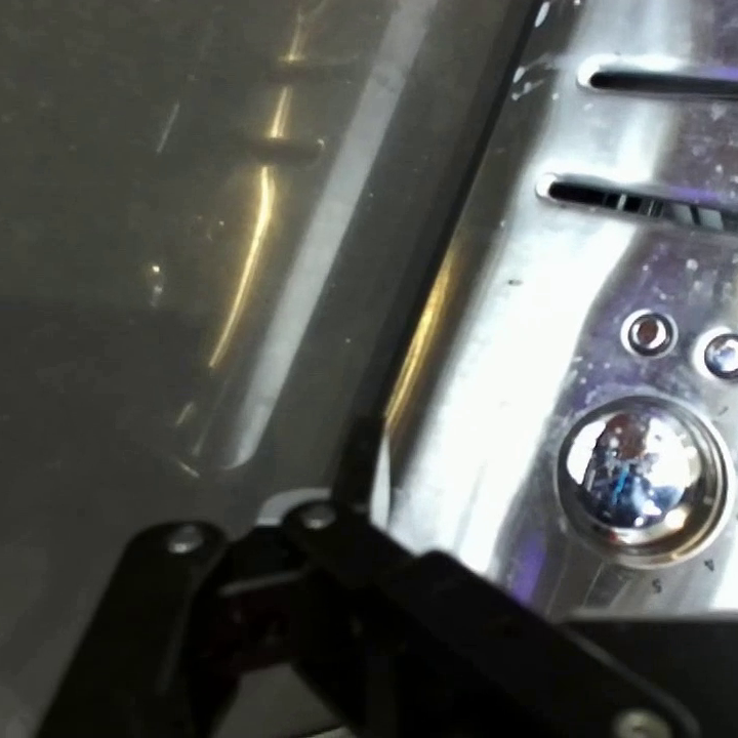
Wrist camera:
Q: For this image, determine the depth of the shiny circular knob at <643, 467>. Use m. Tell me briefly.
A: The shiny circular knob at <643, 467> sits 0.176 m from the camera.
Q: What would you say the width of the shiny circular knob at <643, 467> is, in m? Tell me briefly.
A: Side to side, the width of the shiny circular knob at <643, 467> is about 0.039 m.
